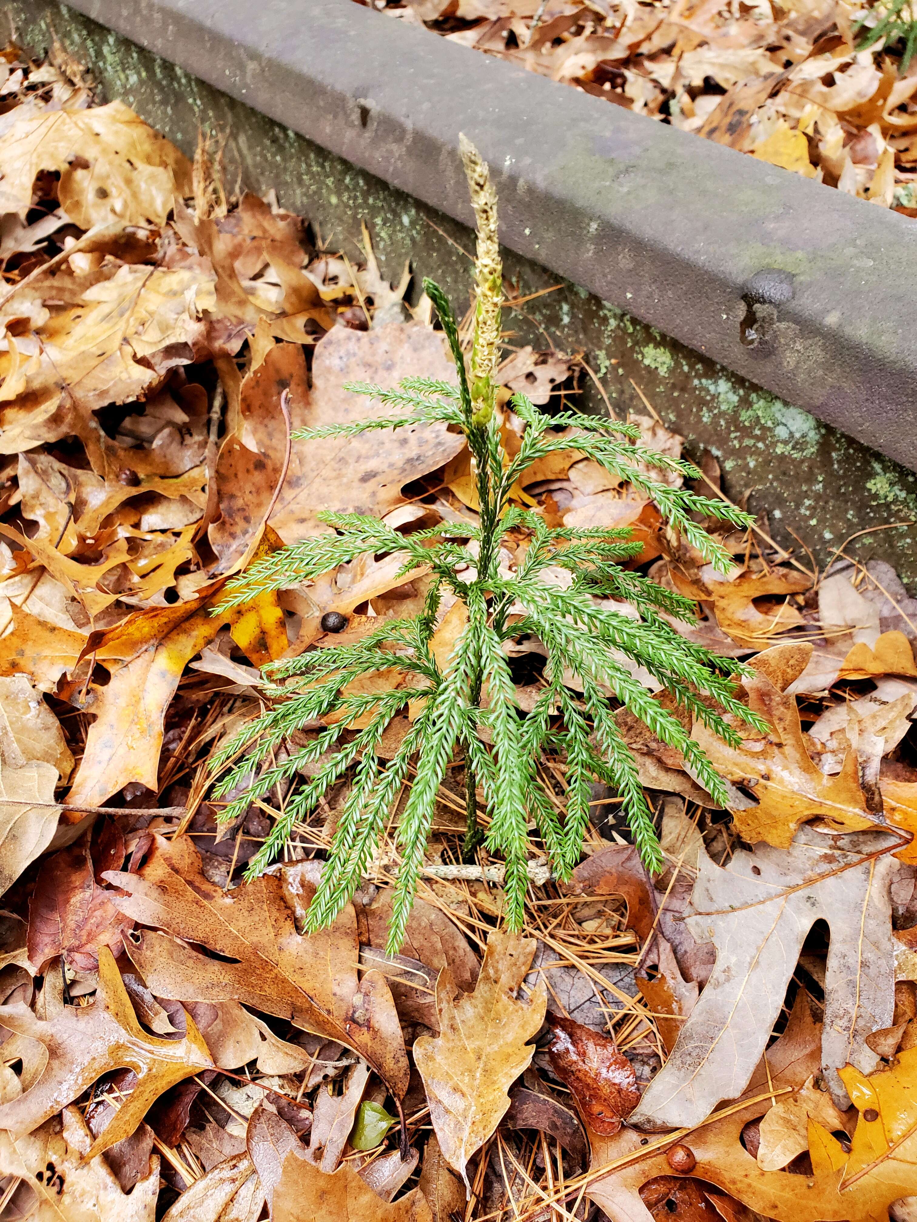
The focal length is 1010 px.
Of the green conifer sprig near <482, 649> and the curled dry leaf near <259, 953>, which is a longer way from the camera? Use a full sentence.
Between the curled dry leaf near <259, 953> and the green conifer sprig near <482, 649>, the one that lies farther from the camera is the curled dry leaf.
camera to the gray weathered leaf near <769, 967> longer than camera to pixel <523, 153>? Answer yes or no.
No
Taking depth into account, what's the distance between the green conifer sprig near <482, 649> and the gray weathered leaf near <769, 967>? Use a full sentence.
Going straight from the green conifer sprig near <482, 649> to the gray weathered leaf near <769, 967> covers 12.4 centimeters.
